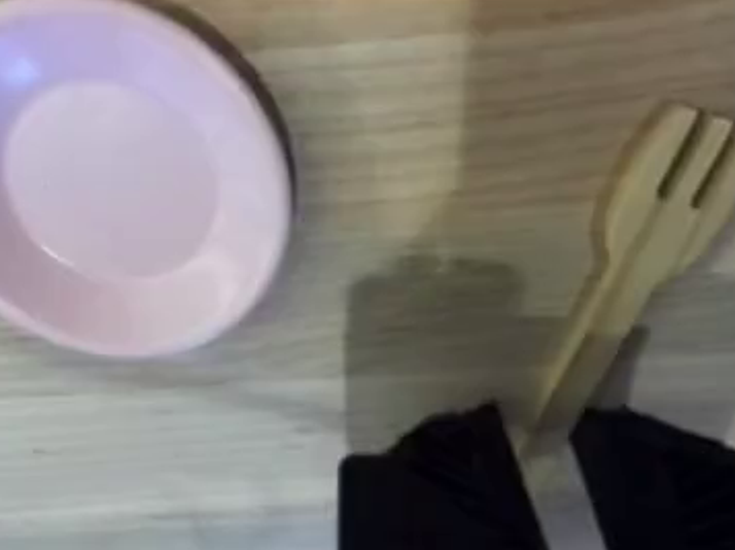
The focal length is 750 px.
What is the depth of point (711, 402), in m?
0.205
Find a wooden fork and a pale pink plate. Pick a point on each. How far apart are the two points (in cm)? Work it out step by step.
Wooden fork: pixel (674, 190), depth ≈ 17.2 cm
Pale pink plate: pixel (97, 167), depth ≈ 16.2 cm
Offset across the image ≈ 12.9 cm
Depth offset = 17.2 − 16.2 = 1.0 cm
Total distance = √(offset across the image² + depth offset²) = √(12.9² + 1.0²) = 12.9 cm
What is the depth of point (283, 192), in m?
0.159
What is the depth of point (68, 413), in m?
0.205
